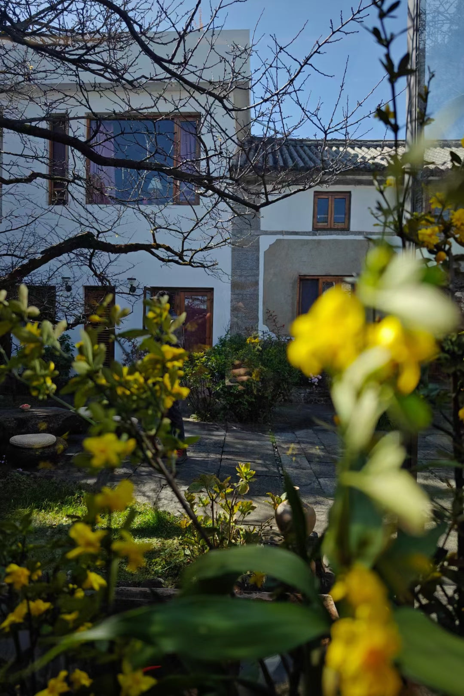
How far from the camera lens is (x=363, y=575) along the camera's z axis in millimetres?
330

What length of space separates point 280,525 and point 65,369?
705 cm

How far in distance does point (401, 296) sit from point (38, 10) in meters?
3.45

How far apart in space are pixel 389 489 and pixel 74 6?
3.64 metres

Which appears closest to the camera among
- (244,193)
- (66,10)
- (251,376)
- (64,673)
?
(64,673)

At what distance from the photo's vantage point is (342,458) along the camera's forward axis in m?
0.42

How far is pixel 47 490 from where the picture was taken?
366 cm

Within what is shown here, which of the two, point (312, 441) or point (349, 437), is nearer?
point (349, 437)

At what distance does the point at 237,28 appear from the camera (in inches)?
308

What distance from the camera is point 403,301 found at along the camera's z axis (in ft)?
1.09

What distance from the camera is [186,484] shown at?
12.8ft

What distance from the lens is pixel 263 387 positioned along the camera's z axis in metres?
6.75

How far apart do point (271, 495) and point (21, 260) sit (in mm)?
2865

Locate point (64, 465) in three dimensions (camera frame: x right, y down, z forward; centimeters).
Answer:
(-151, 106, 442)

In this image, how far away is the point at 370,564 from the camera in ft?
1.14

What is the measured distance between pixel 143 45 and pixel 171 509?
275cm

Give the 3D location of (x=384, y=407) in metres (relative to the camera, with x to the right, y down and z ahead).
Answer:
(0.12, 0.05, 0.38)

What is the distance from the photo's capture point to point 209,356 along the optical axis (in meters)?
7.54

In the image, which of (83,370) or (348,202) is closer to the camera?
(83,370)

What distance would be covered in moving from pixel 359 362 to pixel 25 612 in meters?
0.59

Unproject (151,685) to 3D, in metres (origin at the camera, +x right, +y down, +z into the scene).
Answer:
(-0.09, 0.36, 0.52)

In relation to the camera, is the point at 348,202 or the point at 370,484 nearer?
the point at 370,484

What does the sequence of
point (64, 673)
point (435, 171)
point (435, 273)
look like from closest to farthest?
point (435, 273) < point (64, 673) < point (435, 171)
